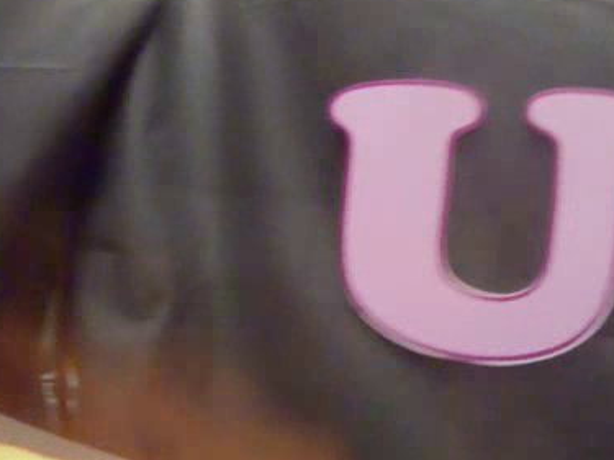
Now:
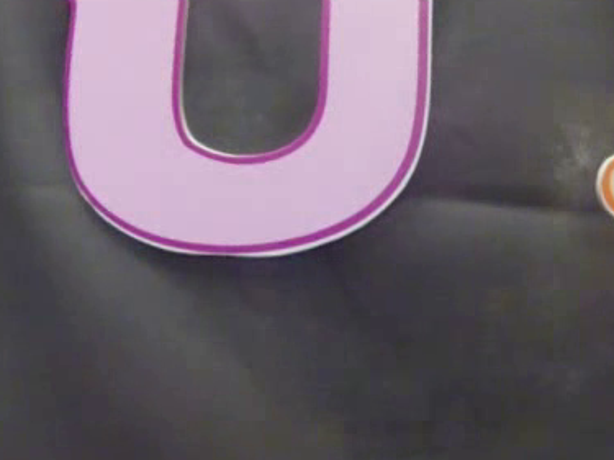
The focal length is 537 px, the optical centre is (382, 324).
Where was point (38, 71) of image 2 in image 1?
[311, 190]
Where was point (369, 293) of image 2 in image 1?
[558, 397]
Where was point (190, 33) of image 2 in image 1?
[451, 190]
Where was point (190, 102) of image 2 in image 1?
[450, 247]
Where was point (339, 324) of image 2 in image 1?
[534, 415]
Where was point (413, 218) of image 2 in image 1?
[591, 346]
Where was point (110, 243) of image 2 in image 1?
[362, 336]
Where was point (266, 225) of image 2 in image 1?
[495, 344]
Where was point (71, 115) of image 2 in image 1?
[348, 240]
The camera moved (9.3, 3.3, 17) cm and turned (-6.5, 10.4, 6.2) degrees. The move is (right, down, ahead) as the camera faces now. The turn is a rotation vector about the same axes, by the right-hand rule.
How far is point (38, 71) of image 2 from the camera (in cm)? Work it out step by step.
Same point in image 1: (311, 190)
Lens distortion: too large to triangulate
Estimated depth ~ 32.5 cm
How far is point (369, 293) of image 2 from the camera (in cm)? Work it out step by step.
Same point in image 1: (558, 397)
Lens distortion: too large to triangulate
Estimated depth ~ 36.6 cm
